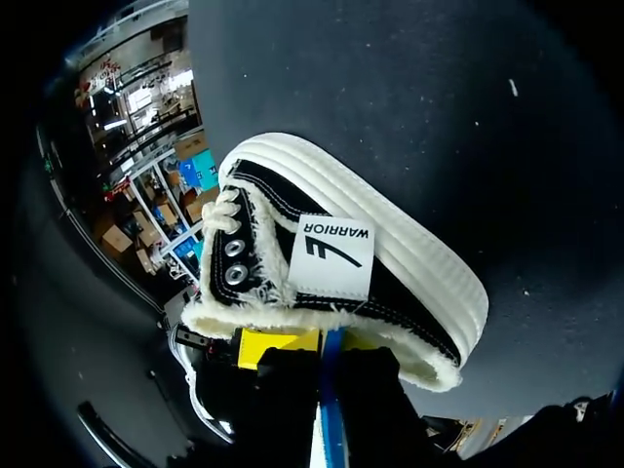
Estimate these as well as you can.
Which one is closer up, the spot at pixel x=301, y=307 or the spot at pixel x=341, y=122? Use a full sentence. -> Between the spot at pixel x=301, y=307 and the spot at pixel x=341, y=122, the one more in the foreground is the spot at pixel x=301, y=307.
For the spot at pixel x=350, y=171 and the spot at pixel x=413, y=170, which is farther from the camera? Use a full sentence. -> Depth comparison of the spot at pixel x=350, y=171 and the spot at pixel x=413, y=170: the farther is the spot at pixel x=350, y=171.
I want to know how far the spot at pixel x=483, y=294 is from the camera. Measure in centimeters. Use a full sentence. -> The estimated depth of the spot at pixel x=483, y=294 from the camera is 8.0 cm.
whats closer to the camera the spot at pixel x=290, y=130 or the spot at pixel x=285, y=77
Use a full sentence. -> The nearer to the camera, of the spot at pixel x=290, y=130 and the spot at pixel x=285, y=77, is the spot at pixel x=285, y=77.
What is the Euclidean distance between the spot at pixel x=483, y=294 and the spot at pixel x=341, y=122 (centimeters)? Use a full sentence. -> The distance of the spot at pixel x=483, y=294 from the spot at pixel x=341, y=122 is about 12.1 cm.
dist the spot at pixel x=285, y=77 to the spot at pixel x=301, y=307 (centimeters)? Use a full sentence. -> Measured in 3D, the distance from the spot at pixel x=285, y=77 to the spot at pixel x=301, y=307 is 14.6 cm.
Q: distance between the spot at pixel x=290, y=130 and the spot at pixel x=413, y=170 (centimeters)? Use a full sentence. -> The vector from the spot at pixel x=290, y=130 to the spot at pixel x=413, y=170 has a length of 10.2 cm.
